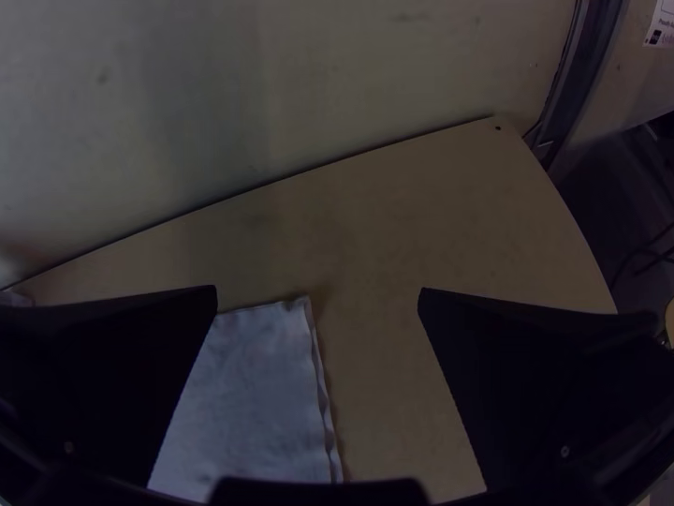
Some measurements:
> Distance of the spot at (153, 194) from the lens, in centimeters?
31.6 centimeters.
